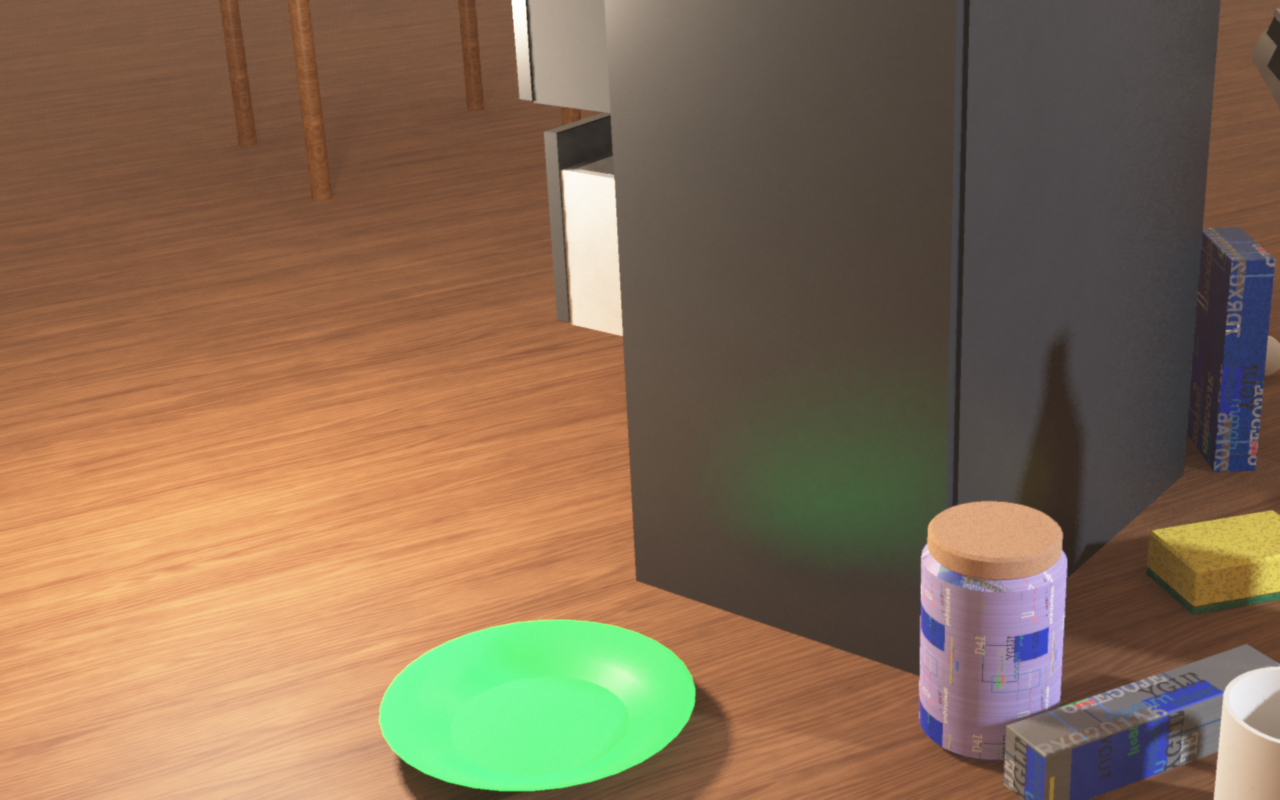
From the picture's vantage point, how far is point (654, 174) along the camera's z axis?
3.862 feet

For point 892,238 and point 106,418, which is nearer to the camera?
point 892,238

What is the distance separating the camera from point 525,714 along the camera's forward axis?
3.762 feet

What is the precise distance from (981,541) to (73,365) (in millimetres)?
1115

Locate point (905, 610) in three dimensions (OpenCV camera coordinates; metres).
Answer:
(0.177, 0.141, 1.164)

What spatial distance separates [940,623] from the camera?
3.465 feet

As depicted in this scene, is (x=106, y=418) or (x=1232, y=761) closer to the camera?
(x=1232, y=761)

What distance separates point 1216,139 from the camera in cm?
244.8

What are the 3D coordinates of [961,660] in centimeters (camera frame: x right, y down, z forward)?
(19.4, 15.7, 105.3)

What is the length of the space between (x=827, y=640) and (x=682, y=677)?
0.126 m

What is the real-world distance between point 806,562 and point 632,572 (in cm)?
17.6

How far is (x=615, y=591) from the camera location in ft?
4.284

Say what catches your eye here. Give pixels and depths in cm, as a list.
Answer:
- jar (989, 624): 103.6 cm
- box (1230, 348): 140.5 cm

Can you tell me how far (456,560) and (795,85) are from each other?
1.610ft

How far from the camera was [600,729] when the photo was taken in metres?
1.126

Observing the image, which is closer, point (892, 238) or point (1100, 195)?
point (892, 238)

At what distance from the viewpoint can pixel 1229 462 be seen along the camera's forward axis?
4.735 ft

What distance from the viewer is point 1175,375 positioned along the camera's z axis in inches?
54.46
